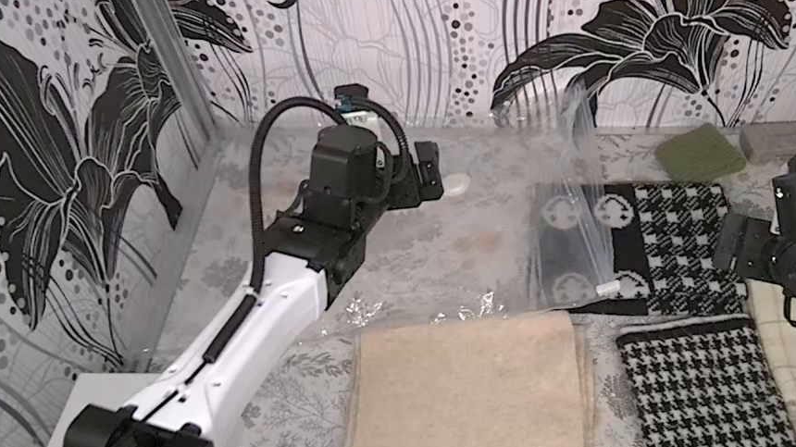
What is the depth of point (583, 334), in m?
0.958
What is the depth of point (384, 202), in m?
0.720
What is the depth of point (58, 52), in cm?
84.8
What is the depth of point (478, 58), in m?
1.155
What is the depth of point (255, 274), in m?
0.546
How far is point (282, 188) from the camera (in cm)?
116.2
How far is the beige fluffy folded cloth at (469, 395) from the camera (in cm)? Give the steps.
Edges: (343, 395), (595, 395)
Actual size ~ 33.0 cm
Apparent size = 595 - 343 = 252 px
Focal length ~ 680 px
Depth = focal length * actual size / apparent size = 680 * 33.0 / 252 = 89.0 cm
